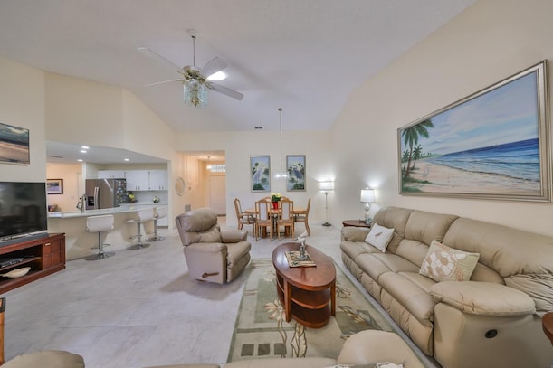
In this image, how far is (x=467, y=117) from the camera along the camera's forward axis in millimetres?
2108

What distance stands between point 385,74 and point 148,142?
18.1ft

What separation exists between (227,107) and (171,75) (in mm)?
1523

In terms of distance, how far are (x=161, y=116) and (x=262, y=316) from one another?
5745 millimetres

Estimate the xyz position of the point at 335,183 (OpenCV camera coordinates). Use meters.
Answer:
(1.87, -0.02, 6.06)

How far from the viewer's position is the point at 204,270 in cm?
255

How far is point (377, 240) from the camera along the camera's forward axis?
2.74 m

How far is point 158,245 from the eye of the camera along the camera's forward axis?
4447 mm

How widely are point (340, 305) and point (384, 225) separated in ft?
4.88

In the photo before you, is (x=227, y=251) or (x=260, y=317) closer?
(x=260, y=317)

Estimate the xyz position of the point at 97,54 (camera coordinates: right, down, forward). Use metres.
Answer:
(-2.80, -2.02, 3.02)

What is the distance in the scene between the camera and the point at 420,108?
2.74m

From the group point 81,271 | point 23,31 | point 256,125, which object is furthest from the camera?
point 256,125

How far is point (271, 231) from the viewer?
525 centimetres

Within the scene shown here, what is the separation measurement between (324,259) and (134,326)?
81.3 inches

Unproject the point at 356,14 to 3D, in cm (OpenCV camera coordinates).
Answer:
(96, -203, 233)

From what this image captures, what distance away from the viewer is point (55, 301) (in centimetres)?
226

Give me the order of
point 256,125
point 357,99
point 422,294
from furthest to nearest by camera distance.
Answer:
point 256,125 > point 357,99 > point 422,294

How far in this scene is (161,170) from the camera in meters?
6.44

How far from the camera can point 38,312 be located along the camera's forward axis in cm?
206

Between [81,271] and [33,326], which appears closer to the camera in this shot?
[33,326]

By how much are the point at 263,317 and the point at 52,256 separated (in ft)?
11.9

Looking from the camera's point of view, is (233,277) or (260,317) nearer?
(260,317)
